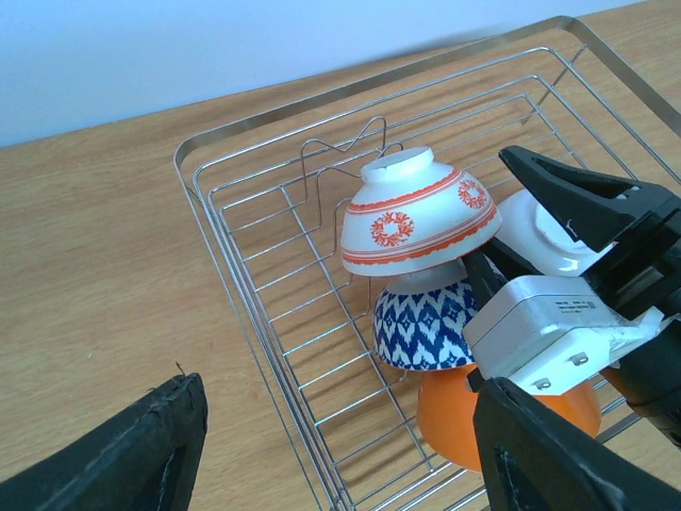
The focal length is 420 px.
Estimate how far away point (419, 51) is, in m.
0.528
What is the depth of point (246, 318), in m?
0.372
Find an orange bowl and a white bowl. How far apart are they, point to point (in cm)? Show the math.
Orange bowl: pixel (448, 401), depth ≈ 25.7 cm
White bowl: pixel (419, 213), depth ≈ 25.5 cm
Difference across the image ≈ 11.8 cm
Depth difference = 25.7 - 25.5 = 0.2 cm
Distance = √(difference across the image² + depth difference²) = √(11.8² + 0.2²) = 11.8 cm
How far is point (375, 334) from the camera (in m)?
0.310
